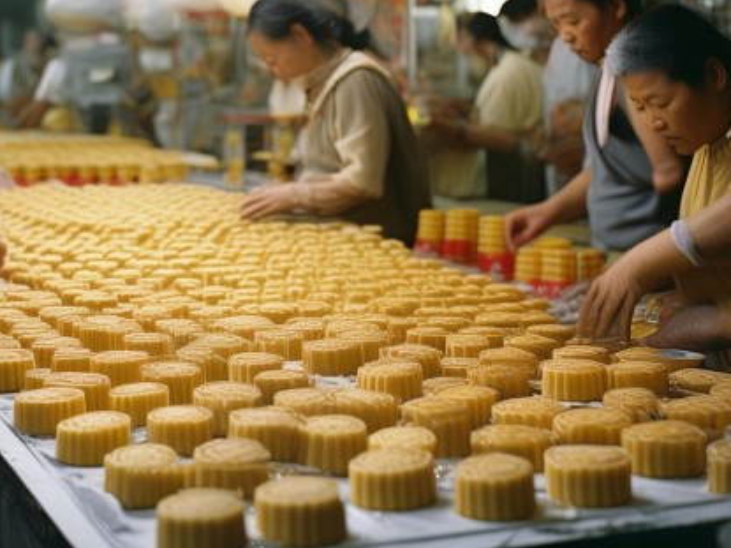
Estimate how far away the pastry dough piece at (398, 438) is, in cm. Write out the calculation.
Edges: (368, 435), (436, 442)
Actual span ≈ 12.5 cm
Apparent span = √((436 − 368)² + (442 − 435)²) = 68 px
Focal length ≈ 1170 px
Depth = focal length × actual span ÷ apparent span = 1170 × 12.5 ÷ 68 = 215.1 cm
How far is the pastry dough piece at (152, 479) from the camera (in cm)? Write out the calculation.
Edges: (104, 476), (190, 476)
Actual span ≈ 14.3 cm
Apparent span = 190 − 104 = 86 px
Depth = focal length × actual span ÷ apparent span = 1170 × 14.3 ÷ 86 = 194.5 cm
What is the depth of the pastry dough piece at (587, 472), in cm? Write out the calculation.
Edges: (544, 476), (630, 476)
Actual span ≈ 14.0 cm
Apparent span = 630 − 544 = 86 px
Depth = focal length × actual span ÷ apparent span = 1170 × 14.0 ÷ 86 = 190.5 cm
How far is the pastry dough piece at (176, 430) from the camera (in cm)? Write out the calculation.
Edges: (146, 429), (214, 429)
Actual span ≈ 12.8 cm
Apparent span = 214 − 146 = 68 px
Depth = focal length × actual span ÷ apparent span = 1170 × 12.8 ÷ 68 = 220.2 cm
